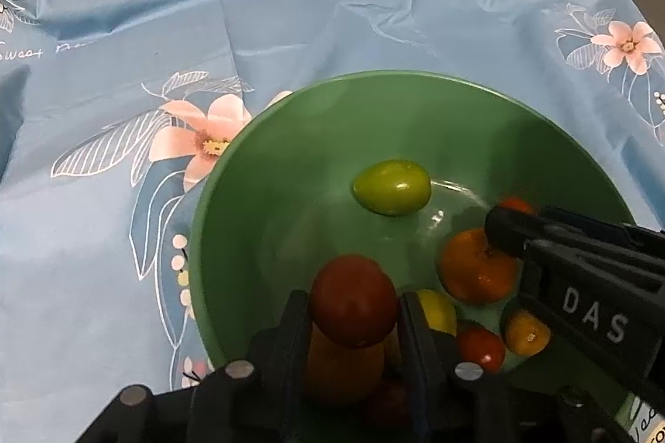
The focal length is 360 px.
How far should the jaws open to grab the dark red tomato @ [352, 298]? Reply in plain English. Roughly 3.0 cm.
What is the true 3D distance from the dark red tomato @ [352, 298] to the green bowl @ [277, 208]? Reply in plain English. 9.7 cm or so.
camera to the green bowl distance pls
Reply in plain English. Estimated at 19.1 cm.
Is the blue flowered cloth @ [63, 121] or the dark red tomato @ [352, 298] the nearer one? Reply in plain English. The closer one is the dark red tomato.
